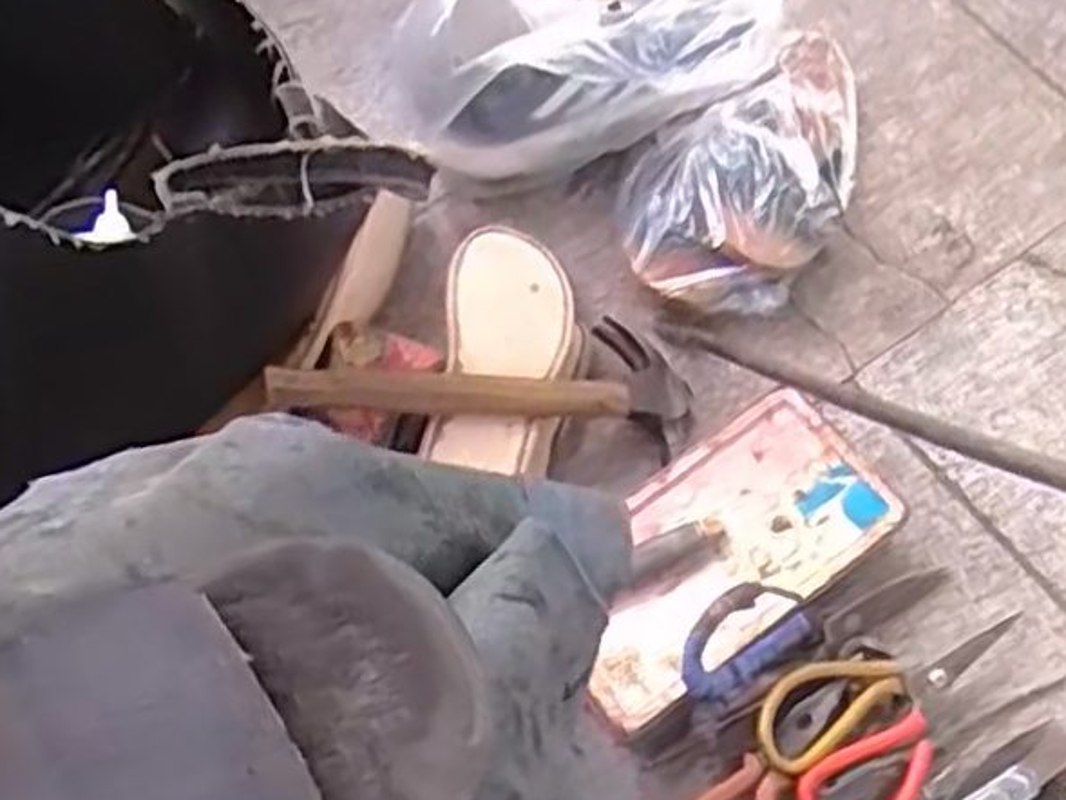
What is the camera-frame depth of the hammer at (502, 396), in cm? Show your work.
Edges: (264, 371), (689, 424)
Real size across the view ≈ 28.0 cm
Size in pixels = sqrt((689 - 264)^2 + (424 - 371)^2) = 428 px
Focal length ≈ 1120 px
Distance = focal length * real size / size in pixels = 1120 * 28.0 / 428 = 73.3 cm
